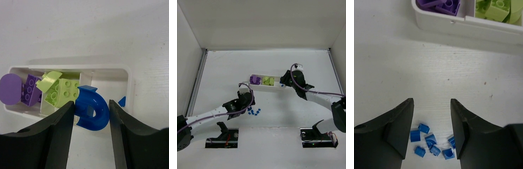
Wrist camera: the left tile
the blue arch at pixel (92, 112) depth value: 6.3 inches
